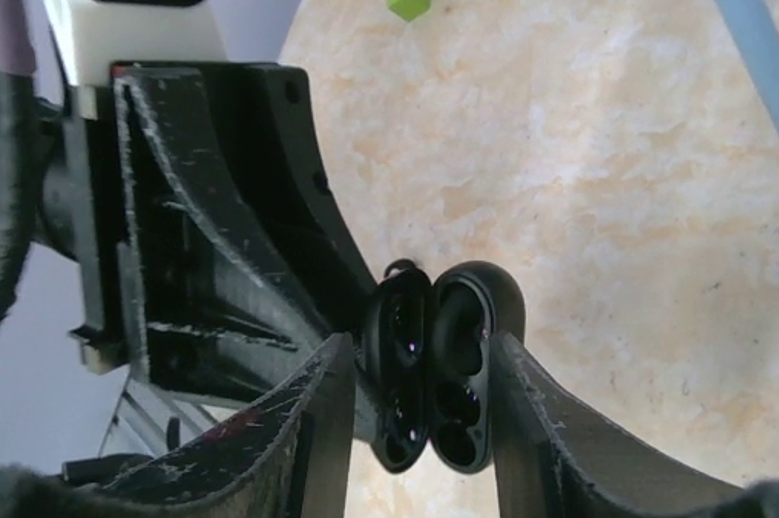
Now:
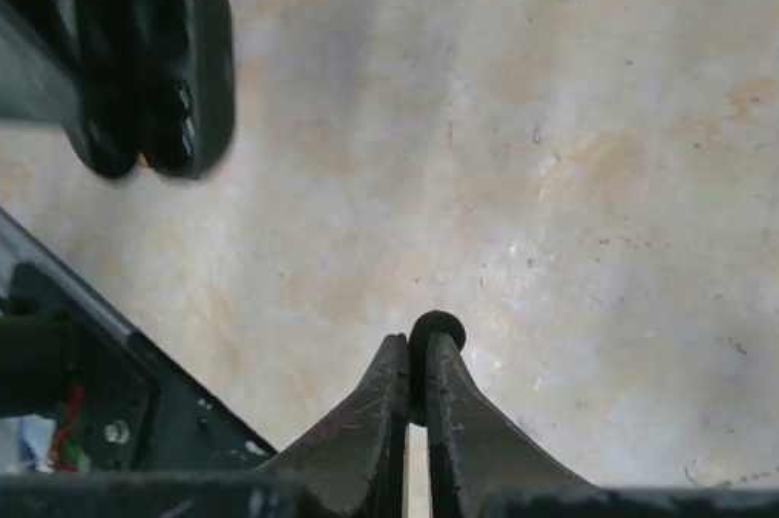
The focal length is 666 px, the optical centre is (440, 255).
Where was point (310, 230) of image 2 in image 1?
hidden
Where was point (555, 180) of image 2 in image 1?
[703, 424]
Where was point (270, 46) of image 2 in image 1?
hidden
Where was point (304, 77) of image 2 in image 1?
hidden
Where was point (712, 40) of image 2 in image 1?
out of view
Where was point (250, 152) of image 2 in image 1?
hidden
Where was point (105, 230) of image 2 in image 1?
hidden
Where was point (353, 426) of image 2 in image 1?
on the gripper
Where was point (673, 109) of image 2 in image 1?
out of view
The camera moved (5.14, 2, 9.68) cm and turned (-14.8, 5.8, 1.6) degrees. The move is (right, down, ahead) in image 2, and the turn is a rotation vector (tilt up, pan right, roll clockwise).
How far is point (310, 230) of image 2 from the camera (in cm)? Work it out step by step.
Match in image 1: hidden, so can't triangulate
Depth ≈ 31.2 cm
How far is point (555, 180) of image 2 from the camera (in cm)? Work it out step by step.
Match in image 1: (703, 424)
Lens distortion: small
Without the rotation = (703, 424) rotated by (14.8, -5.8, -1.6) degrees = (623, 240)
Parallax in x = 623 - 555 = 68 px
Pixels from centre = 623 - 440 = 183 px
Depth = (focal length · move right - pixels from centre · move ahead) / parallax = (666 · 5.14 - 183 · 9.68) / 68 = (3423.24 - 1771.44) / 68 = 1651.8 / 68 = 24.3 cm
